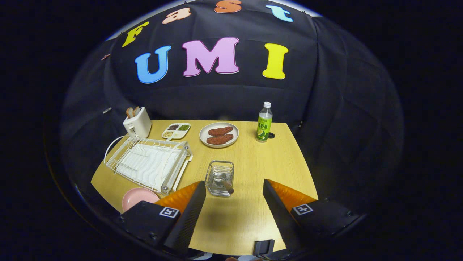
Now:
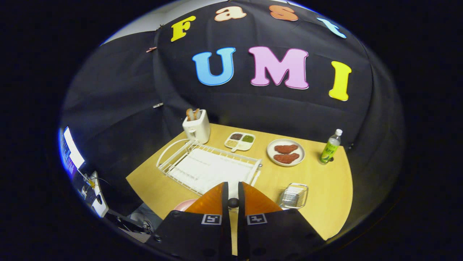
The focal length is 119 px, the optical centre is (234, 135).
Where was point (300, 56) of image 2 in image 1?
[231, 43]
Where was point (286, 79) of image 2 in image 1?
[216, 66]
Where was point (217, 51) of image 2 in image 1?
[156, 51]
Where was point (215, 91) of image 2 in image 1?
[154, 88]
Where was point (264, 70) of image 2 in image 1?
[195, 61]
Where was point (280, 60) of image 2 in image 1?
[210, 50]
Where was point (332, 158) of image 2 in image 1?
[272, 135]
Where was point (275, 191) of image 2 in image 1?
[206, 173]
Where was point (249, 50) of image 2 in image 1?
[183, 45]
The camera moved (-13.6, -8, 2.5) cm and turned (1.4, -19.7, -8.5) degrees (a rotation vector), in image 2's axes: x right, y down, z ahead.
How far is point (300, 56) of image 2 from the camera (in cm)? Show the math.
Match in image 1: (231, 43)
Lens distortion: too large to triangulate
Depth by eye ≈ 43.7 cm
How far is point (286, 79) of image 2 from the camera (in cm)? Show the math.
Match in image 1: (216, 66)
Lens distortion: too large to triangulate
Depth by eye ≈ 56.4 cm
